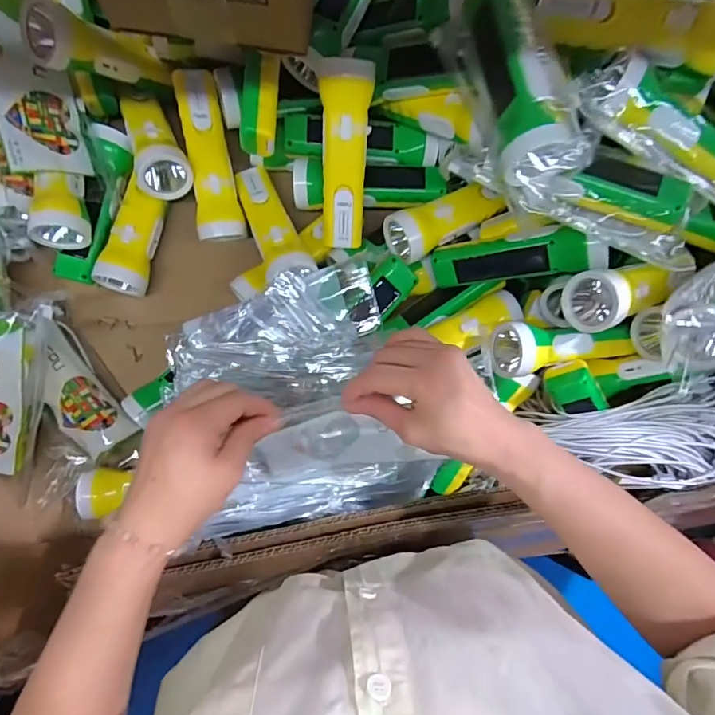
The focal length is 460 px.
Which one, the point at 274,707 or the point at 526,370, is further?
the point at 526,370

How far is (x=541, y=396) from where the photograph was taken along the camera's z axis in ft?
1.607

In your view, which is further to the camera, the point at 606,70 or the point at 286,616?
the point at 606,70

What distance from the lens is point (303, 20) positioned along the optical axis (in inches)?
16.36

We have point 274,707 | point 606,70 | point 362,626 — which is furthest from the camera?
point 606,70

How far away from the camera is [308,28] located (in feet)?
1.393

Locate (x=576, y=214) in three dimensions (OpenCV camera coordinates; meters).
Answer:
(0.188, -0.120, 0.393)

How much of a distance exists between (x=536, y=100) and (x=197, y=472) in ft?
1.166

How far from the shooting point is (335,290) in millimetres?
474

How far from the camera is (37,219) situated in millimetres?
463

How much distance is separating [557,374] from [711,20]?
0.292 metres

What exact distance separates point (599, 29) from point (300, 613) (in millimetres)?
497

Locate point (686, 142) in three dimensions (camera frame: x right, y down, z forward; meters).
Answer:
(0.276, -0.178, 0.385)

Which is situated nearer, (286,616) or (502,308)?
(286,616)

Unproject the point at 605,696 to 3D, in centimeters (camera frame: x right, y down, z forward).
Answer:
(10.9, 15.0, 18.8)

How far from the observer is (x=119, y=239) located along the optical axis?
50.7 cm

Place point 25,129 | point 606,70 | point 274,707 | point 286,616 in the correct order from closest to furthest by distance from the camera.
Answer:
point 274,707 → point 286,616 → point 606,70 → point 25,129

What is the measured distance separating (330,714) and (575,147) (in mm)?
381

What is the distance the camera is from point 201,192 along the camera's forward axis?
19.86 inches

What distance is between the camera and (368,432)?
1.246ft

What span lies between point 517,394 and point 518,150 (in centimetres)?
22.9

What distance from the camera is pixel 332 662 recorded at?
22.5cm

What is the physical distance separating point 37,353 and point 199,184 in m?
0.232
